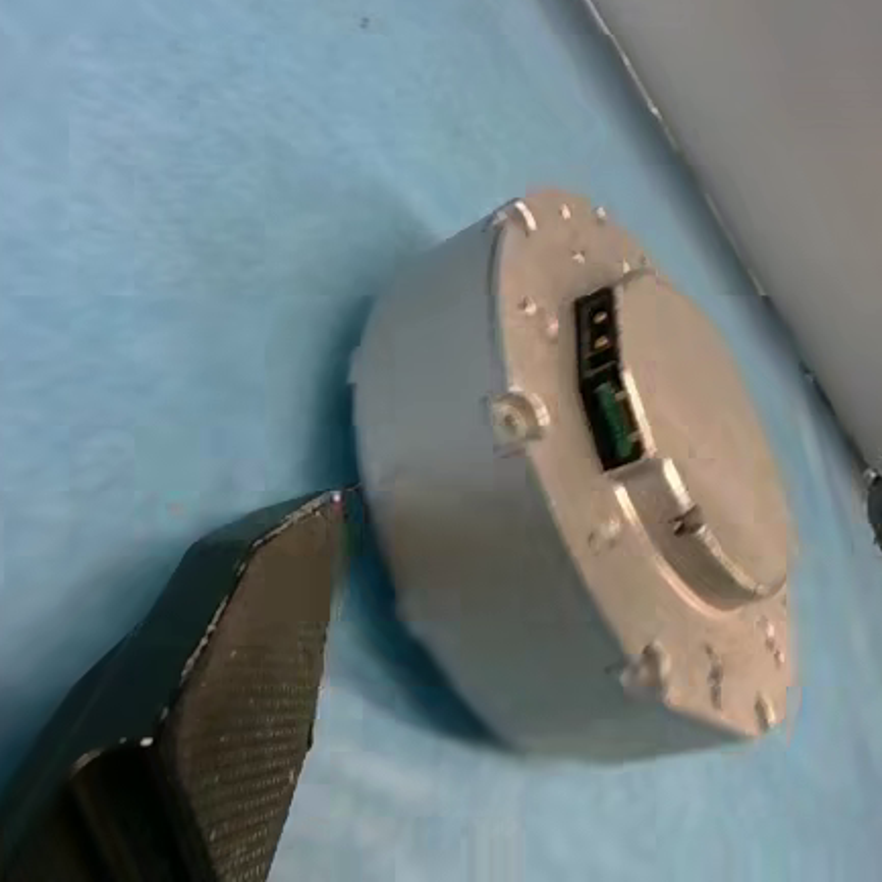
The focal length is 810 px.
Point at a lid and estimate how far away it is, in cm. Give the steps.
Location: (679, 457)
Edges: (488, 216), (653, 754)
Span in the image = √((653 - 488)² + (754 - 216)²) = 563 px
Real span ≈ 8.6 cm
Depth = focal length × real span / span in the image = 810 × 8.6 / 563 = 12.4 cm
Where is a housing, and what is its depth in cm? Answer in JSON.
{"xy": [467, 495], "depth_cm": 11.0}
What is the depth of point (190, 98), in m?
0.132
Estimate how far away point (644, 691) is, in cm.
10.8
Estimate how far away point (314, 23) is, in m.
0.174
